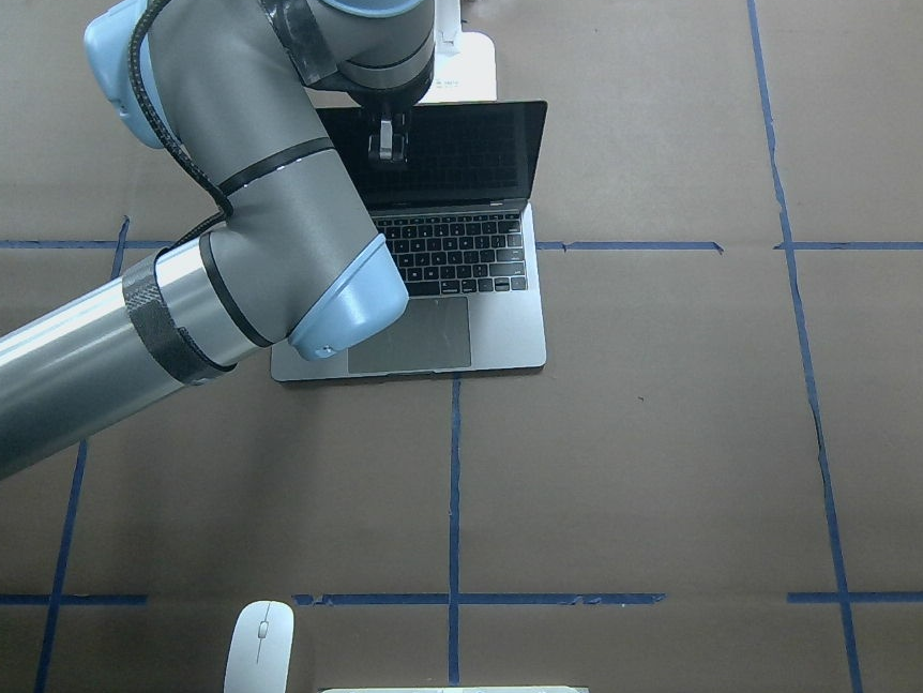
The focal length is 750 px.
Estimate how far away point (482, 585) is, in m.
0.761
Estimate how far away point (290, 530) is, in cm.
78.3
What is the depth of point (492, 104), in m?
0.926
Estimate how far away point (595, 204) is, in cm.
92.5
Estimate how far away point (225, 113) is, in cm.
39.2
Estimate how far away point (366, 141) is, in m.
0.932
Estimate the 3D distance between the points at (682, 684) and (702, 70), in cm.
74.5
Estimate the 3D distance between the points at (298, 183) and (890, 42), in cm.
95.3
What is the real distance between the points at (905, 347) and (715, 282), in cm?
22.3
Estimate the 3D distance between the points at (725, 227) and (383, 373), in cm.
44.8
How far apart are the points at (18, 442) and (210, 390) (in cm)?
40.9
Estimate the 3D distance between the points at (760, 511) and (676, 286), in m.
0.268
